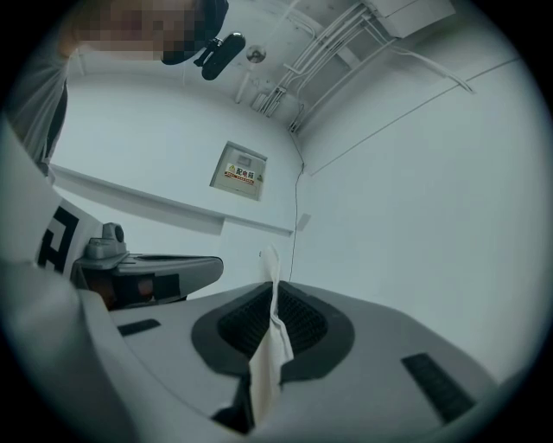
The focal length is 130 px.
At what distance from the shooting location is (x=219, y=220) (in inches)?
40.63

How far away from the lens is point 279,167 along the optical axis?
4.336ft

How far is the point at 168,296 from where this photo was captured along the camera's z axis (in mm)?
85

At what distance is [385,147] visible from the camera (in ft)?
2.184

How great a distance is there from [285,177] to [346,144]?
2.187 ft

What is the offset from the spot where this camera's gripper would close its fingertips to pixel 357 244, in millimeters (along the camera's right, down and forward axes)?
(520, 97, 647)

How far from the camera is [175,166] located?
79.7cm

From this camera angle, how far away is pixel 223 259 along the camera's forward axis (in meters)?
0.903

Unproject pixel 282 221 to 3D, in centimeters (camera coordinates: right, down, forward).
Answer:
(5.3, 0.9, 117.6)

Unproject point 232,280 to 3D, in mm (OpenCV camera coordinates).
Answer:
(-330, 446, 897)

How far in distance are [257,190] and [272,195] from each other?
14.0 cm

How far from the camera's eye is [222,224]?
1.038 meters

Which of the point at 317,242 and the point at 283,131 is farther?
the point at 283,131

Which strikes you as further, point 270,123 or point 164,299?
point 270,123

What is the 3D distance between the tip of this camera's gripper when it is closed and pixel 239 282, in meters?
0.951

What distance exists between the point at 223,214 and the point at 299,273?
83.6 centimetres

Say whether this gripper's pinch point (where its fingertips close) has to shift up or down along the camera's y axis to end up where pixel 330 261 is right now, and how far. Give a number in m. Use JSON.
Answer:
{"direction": "down", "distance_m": 0.246}

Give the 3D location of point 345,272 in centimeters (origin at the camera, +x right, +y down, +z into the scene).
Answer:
(44.8, 34.2, 77.0)

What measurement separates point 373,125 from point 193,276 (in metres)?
1.329

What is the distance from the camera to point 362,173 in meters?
0.814

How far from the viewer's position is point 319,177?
3.992 feet

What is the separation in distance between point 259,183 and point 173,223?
80.4 centimetres

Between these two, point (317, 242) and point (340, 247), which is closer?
point (340, 247)

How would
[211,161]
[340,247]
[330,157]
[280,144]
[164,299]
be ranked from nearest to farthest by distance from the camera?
[164,299]
[340,247]
[211,161]
[330,157]
[280,144]

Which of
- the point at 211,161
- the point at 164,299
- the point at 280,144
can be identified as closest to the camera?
the point at 164,299

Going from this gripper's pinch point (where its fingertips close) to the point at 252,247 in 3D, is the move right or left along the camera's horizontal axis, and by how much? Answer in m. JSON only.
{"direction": "left", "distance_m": 0.191}

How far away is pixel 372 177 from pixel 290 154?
3.333 feet
